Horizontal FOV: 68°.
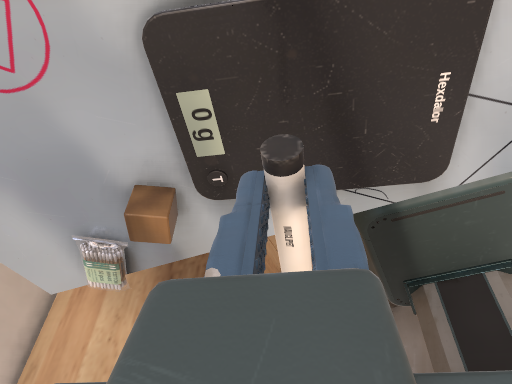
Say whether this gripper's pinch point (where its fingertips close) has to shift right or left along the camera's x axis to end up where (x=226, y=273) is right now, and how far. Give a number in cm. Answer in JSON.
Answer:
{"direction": "left", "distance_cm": 2.2}

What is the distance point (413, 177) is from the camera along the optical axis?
1.068 ft

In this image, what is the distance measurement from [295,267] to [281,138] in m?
0.073

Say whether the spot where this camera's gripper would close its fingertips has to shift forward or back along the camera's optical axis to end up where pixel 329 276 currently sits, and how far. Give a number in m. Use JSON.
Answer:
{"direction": "back", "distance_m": 0.120}

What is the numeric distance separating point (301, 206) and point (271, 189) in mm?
17

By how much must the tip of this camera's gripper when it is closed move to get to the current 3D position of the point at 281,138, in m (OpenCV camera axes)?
(-0.003, -0.019, -0.014)

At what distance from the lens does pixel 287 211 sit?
0.537ft

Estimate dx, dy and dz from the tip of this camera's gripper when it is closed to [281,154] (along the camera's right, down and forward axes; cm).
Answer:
(-0.4, -1.1, -2.2)

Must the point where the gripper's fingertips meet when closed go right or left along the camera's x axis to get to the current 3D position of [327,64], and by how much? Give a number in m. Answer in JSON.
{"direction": "right", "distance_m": 0.035}

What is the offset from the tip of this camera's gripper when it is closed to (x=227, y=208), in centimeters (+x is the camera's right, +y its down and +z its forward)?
(-4.3, 2.0, 21.8)

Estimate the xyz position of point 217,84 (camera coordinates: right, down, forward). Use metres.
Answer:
(-0.027, -0.076, 0.268)

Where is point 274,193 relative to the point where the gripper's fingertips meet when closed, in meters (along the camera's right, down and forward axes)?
(-0.006, 0.004, -0.010)

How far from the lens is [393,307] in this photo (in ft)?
5.010

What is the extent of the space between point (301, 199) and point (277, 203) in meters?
0.010

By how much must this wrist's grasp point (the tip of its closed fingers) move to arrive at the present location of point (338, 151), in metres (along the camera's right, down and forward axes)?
(0.054, -0.030, 0.140)

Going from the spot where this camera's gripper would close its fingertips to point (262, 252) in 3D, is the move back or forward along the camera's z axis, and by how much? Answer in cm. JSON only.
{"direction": "back", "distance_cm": 4.4}

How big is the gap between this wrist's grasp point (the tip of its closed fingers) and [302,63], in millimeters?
123

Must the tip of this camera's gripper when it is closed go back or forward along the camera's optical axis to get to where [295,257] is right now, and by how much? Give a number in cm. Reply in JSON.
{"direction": "forward", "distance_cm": 1.9}

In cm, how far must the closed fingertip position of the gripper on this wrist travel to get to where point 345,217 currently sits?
5.1

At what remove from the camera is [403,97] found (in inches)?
10.70
